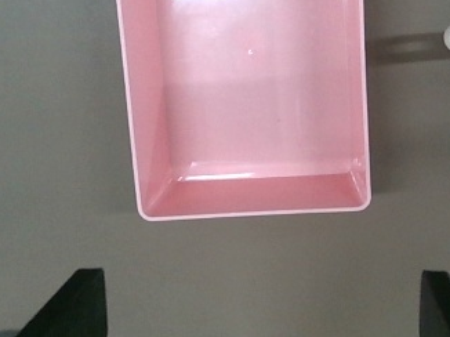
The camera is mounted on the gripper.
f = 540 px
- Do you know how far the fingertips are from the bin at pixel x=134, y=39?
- Estimated at 44 cm.
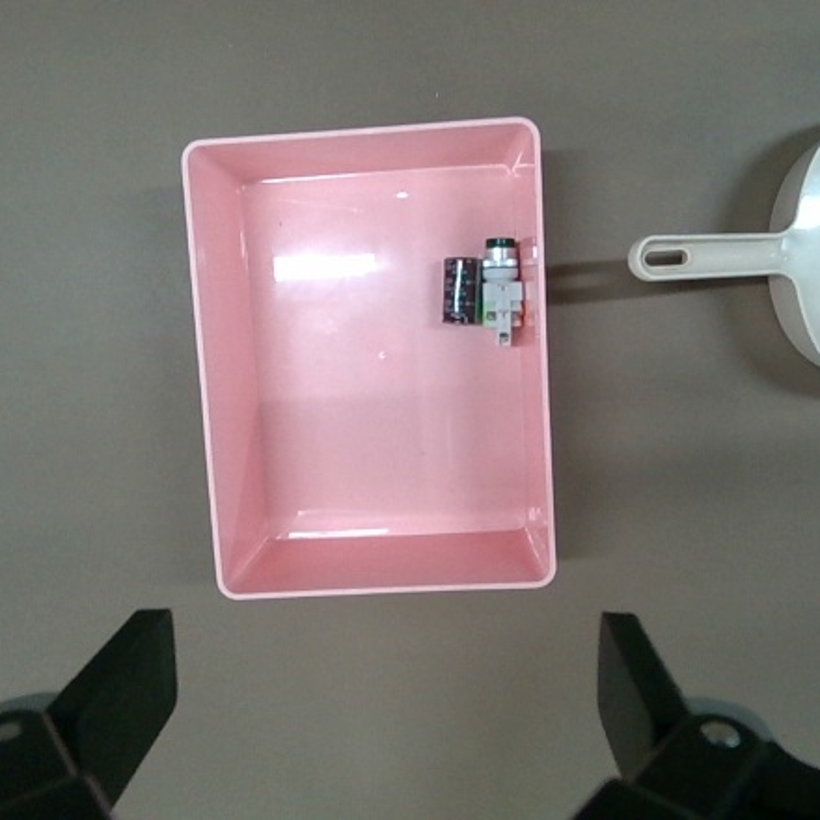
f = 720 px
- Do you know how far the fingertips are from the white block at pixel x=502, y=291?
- Estimated at 41 cm.
